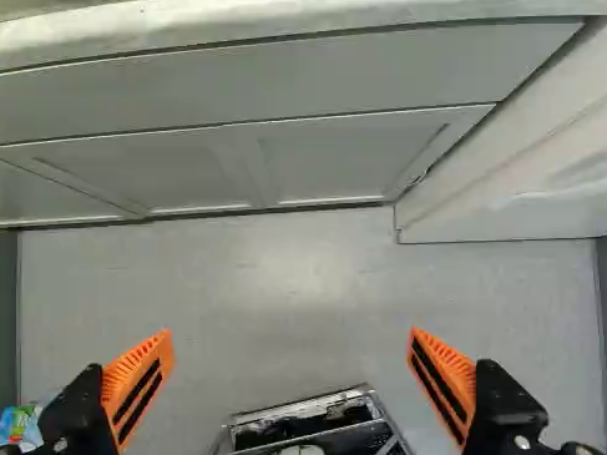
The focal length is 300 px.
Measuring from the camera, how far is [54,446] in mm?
88

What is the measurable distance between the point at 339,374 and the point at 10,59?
1.103m

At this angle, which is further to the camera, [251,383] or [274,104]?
[251,383]

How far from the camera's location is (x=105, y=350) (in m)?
1.022

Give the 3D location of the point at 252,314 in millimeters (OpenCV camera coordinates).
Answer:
(-188, 324, 1061)

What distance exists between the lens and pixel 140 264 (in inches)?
42.61

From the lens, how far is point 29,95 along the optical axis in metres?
0.393

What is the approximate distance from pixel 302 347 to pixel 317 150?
715 millimetres

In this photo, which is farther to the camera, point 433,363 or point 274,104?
point 274,104

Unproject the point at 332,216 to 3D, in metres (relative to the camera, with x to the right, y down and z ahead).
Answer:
(0.106, -0.036, 1.134)

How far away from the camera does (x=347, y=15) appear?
33.4 centimetres

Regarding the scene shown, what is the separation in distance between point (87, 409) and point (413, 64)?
18.37 inches

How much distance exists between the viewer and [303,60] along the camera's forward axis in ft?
1.278

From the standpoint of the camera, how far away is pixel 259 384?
3.334ft

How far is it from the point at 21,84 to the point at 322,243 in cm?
88.7

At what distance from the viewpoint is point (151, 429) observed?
3.207ft

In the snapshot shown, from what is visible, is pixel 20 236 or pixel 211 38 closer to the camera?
pixel 211 38

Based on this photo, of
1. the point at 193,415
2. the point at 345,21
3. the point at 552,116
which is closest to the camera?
the point at 345,21

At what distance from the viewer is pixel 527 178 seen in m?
0.489

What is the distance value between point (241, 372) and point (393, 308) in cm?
60.3

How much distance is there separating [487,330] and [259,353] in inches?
32.83

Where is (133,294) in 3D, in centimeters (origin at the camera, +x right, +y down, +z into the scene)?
(-63.3, 25.2, 106.2)

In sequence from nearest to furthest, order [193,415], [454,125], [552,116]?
[552,116] < [454,125] < [193,415]
